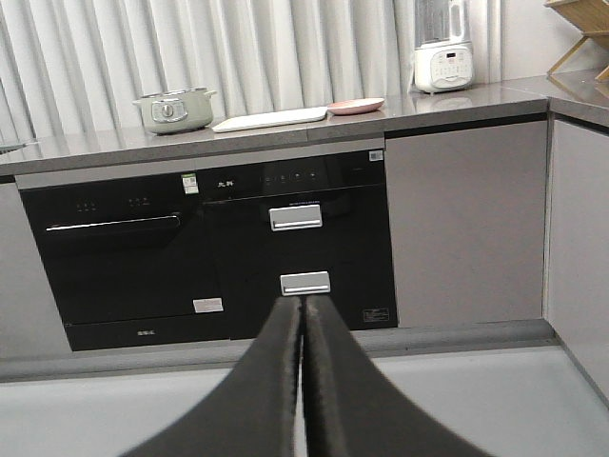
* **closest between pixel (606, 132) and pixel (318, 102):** pixel (606, 132)
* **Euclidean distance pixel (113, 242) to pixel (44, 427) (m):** 0.64
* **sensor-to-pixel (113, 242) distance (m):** 1.58
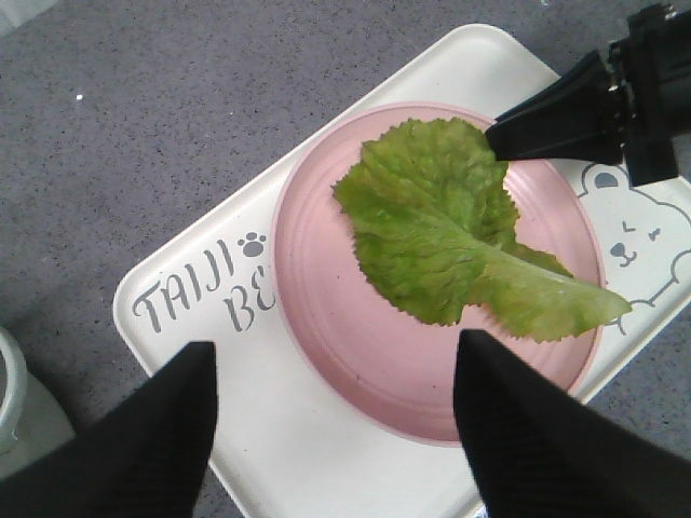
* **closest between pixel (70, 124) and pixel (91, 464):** pixel (91, 464)
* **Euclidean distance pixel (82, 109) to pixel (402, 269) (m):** 0.31
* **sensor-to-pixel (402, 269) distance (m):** 0.29
